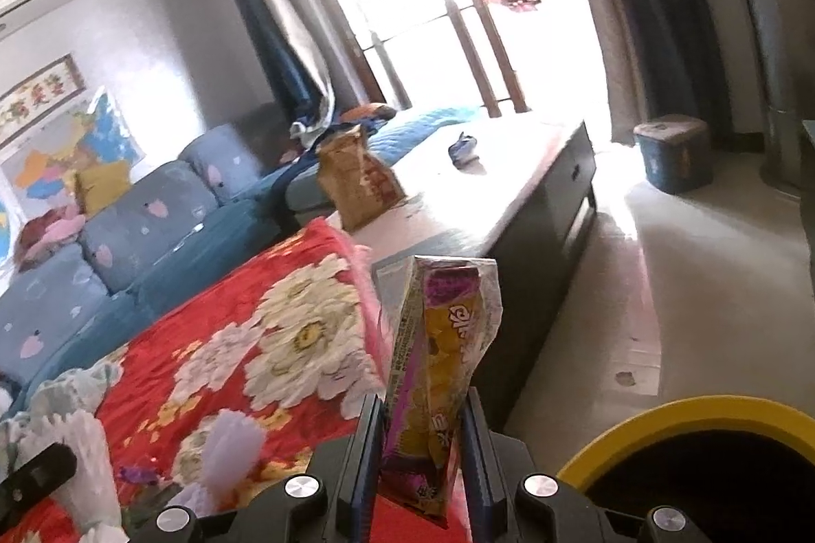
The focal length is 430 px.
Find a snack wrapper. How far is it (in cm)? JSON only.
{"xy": [440, 379], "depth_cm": 11.4}
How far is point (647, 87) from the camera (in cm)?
143.7
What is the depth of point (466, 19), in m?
1.991
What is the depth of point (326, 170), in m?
1.083
